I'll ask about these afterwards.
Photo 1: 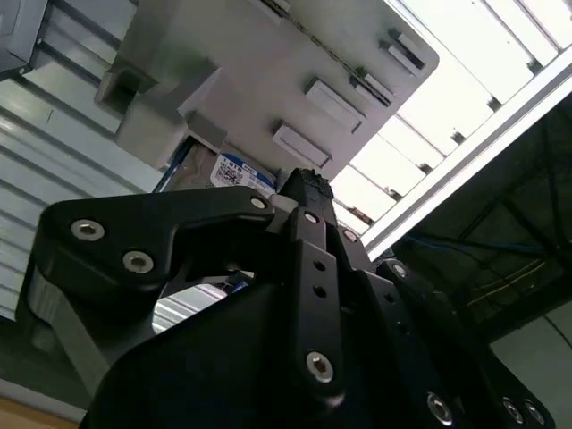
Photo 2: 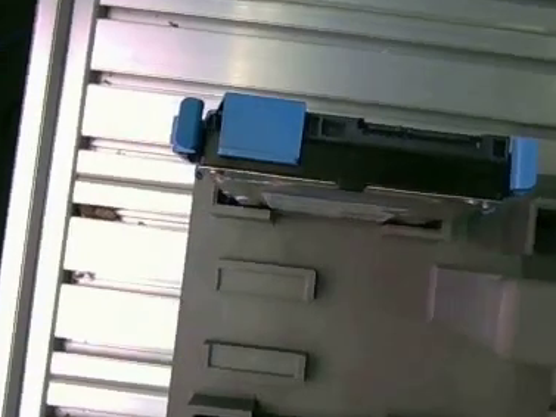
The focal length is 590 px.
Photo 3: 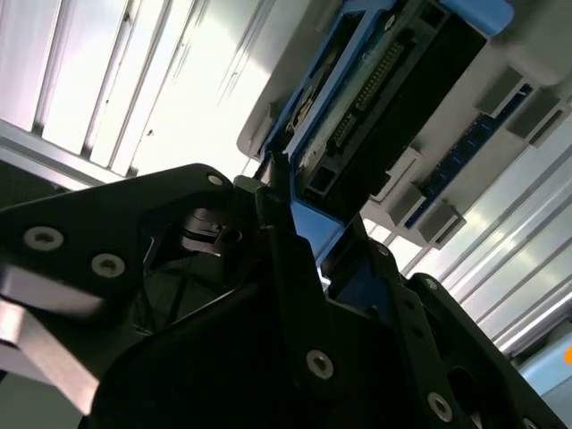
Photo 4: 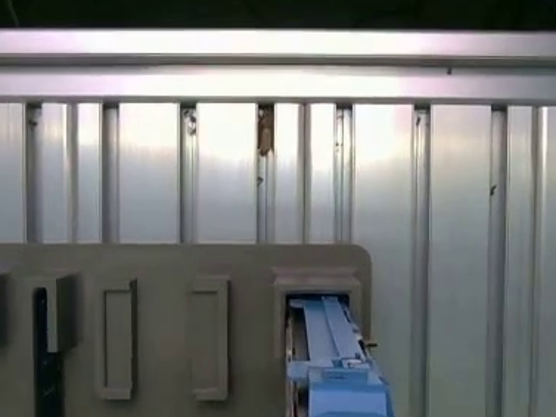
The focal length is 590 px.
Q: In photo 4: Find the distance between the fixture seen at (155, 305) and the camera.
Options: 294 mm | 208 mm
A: 294 mm
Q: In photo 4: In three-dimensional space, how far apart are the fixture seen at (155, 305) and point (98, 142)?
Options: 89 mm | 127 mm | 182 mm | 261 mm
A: 89 mm
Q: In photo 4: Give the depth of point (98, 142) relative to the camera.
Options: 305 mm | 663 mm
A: 305 mm
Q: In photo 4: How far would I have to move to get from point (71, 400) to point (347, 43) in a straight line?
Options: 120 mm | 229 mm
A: 229 mm
